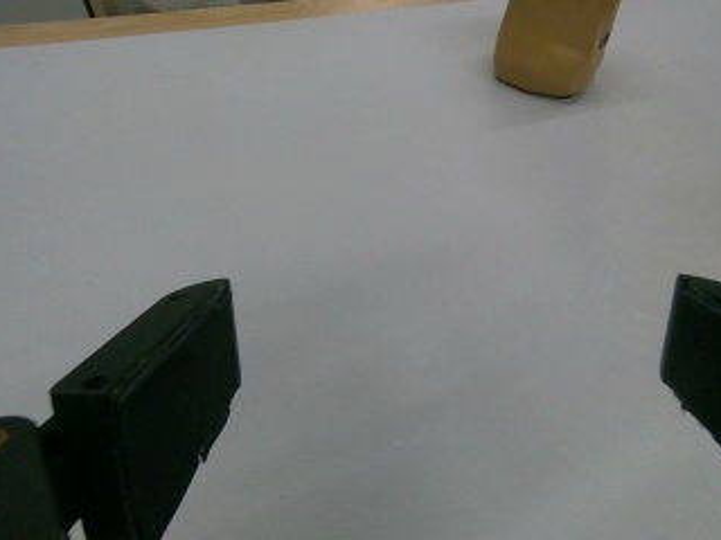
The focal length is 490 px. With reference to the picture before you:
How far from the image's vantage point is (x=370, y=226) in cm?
22.1

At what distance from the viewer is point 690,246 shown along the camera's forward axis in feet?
0.71

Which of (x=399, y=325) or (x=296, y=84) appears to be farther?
(x=296, y=84)

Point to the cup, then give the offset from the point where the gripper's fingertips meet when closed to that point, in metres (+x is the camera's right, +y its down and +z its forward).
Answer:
[553,52], offset (0.096, -0.136, 0.170)

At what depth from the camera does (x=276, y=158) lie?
255mm

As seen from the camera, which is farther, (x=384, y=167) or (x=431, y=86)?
(x=431, y=86)

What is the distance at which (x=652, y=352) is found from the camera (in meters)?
0.18

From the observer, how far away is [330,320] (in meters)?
0.19

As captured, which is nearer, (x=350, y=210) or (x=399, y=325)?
(x=399, y=325)

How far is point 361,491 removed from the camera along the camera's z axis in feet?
0.47

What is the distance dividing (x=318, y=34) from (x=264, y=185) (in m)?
0.18

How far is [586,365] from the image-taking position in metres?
0.17

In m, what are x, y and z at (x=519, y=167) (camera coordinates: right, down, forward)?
(0.085, -0.055, 0.254)

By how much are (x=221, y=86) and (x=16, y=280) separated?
6.49 inches

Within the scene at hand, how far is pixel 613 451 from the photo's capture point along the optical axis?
152 millimetres

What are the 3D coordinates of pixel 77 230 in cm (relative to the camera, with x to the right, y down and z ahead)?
(-12.1, -1.7, 21.8)

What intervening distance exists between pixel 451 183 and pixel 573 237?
0.06m
